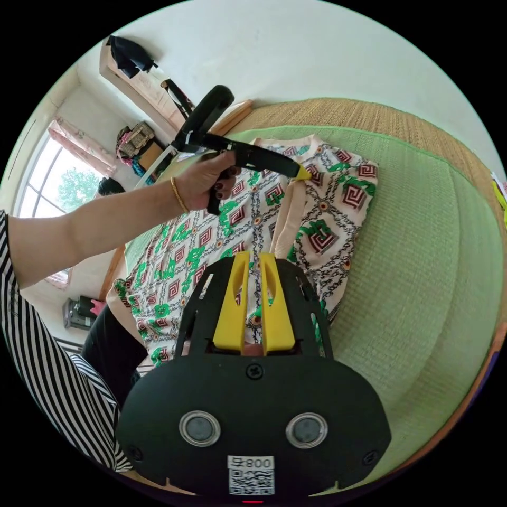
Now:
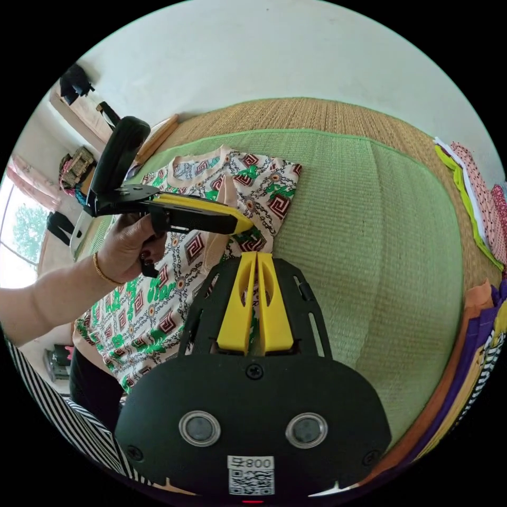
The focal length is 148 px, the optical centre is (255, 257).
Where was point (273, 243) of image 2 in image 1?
[371, 243]
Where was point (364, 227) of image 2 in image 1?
[446, 245]
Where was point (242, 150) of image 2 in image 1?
[333, 144]
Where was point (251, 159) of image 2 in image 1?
[343, 156]
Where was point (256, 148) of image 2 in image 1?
[347, 145]
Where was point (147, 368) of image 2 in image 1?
hidden
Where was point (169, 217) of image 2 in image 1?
moved
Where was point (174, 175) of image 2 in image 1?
hidden
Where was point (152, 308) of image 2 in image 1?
hidden
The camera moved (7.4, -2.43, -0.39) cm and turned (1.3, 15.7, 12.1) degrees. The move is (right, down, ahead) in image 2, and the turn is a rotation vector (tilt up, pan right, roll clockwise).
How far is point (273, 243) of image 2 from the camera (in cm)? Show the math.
Same point in image 1: (371, 243)
Lens distortion: too large to triangulate
Estimated depth ≈ 19.8 cm
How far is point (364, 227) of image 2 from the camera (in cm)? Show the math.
Same point in image 1: (446, 245)
Lens distortion: too large to triangulate
Estimated depth ≈ 16.7 cm
